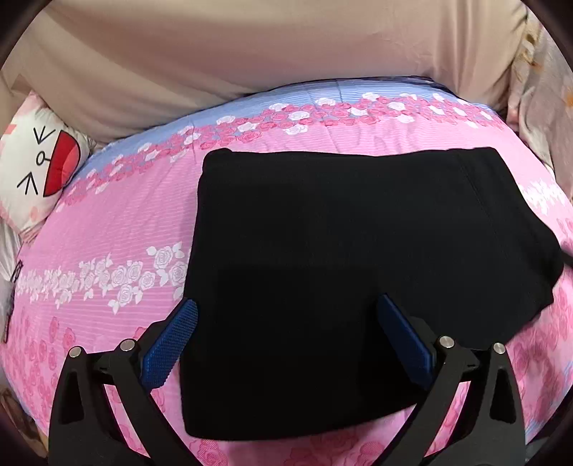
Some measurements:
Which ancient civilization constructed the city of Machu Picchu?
The Inca civilization
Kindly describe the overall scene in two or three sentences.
A piece of black fabric is spread over a pink surface decorated with floral patterns and a blue border. Beige fabric hangs or drapes along the back, with a patterned fabric at the right. Black gripper fingers with blue pads extend into view from the bottom.
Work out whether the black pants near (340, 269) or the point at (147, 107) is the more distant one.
The point at (147, 107)
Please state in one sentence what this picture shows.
The picture shows a black piece of cloth lying on a pink floral cover, with the dark, blue-padded fingers of a gripper in the foreground.
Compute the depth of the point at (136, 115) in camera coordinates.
Around 389 mm
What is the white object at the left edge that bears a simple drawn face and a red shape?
A cushion
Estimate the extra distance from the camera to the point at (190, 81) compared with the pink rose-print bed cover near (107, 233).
Around 118 mm
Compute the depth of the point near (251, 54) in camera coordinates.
Around 298 mm
